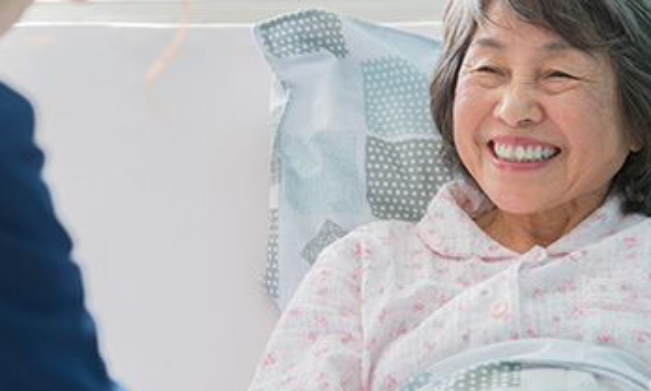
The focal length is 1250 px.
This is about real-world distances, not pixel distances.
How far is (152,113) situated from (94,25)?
0.16 metres

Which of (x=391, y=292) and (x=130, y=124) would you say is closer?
(x=391, y=292)

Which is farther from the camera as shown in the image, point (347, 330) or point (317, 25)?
point (317, 25)

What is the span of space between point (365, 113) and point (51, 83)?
15.7 inches

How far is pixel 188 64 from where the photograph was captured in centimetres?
156

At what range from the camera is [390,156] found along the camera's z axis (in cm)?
148

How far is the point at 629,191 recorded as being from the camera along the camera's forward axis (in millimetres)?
1320

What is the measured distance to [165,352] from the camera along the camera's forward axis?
4.62 feet

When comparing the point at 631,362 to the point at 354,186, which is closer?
the point at 631,362

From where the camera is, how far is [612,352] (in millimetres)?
1138

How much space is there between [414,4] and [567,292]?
70cm

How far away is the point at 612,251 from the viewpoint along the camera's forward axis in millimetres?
1236

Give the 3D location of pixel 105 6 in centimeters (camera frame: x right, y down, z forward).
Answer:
(-32, -28, 180)

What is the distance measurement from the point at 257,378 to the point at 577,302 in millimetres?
316

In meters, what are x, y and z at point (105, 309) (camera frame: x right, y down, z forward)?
(-0.26, 0.13, 1.44)

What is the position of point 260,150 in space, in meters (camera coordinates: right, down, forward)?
(-0.08, -0.06, 1.53)

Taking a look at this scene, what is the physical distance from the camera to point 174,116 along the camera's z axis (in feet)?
5.04

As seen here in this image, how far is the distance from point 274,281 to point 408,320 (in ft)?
0.75

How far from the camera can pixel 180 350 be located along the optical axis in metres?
1.41

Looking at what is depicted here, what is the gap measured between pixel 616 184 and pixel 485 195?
14 cm

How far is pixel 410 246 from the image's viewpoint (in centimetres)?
132
